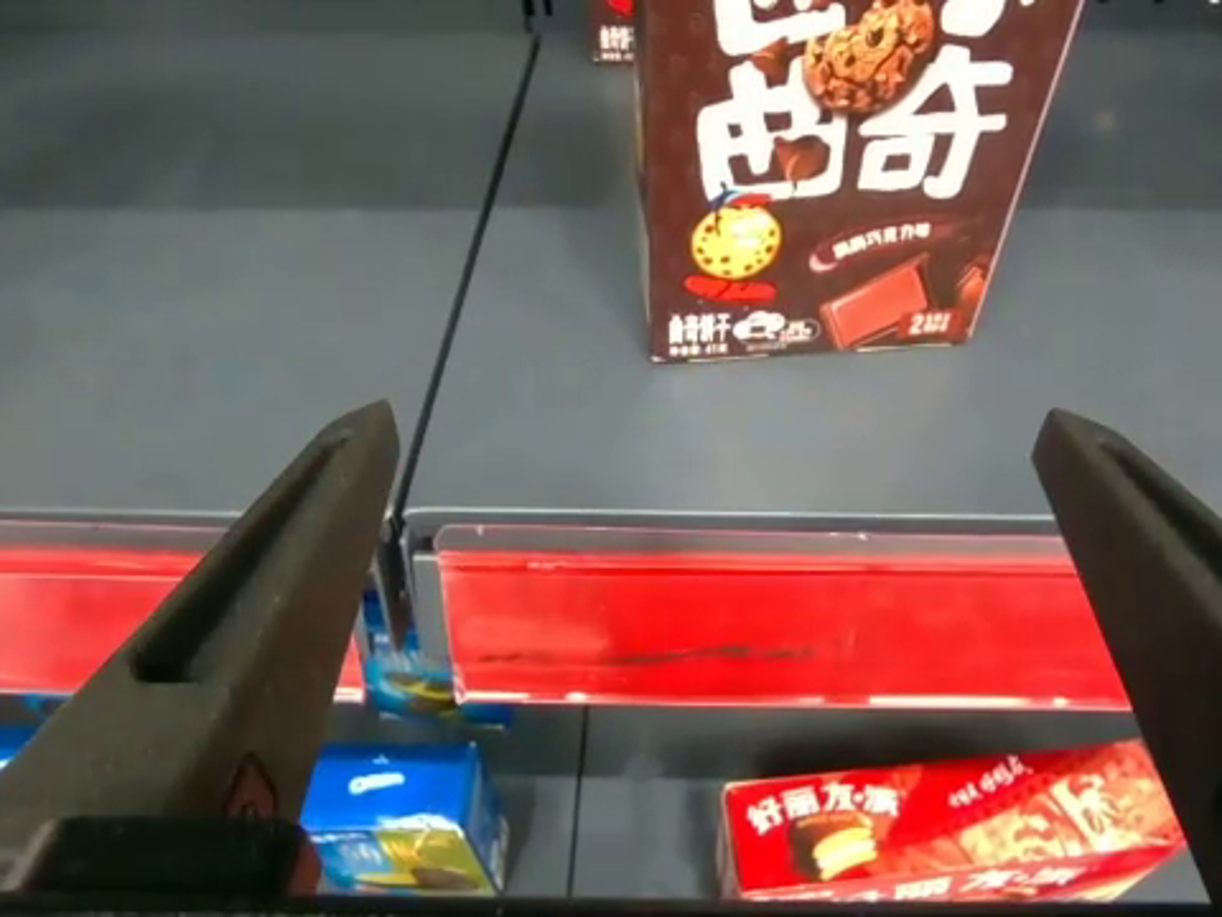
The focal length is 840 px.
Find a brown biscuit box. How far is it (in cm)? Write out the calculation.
Location: (838, 113)
Edge pixels: (640, 180), (1022, 180)
Size in the image = 1022 - 640 = 382 px
Real size ≈ 9.3 cm
Depth = focal length × real size / size in the image = 840 × 9.3 / 382 = 20.5 cm
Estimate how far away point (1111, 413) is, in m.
0.221
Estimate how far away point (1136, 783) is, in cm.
44.3
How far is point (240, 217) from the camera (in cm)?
28.9
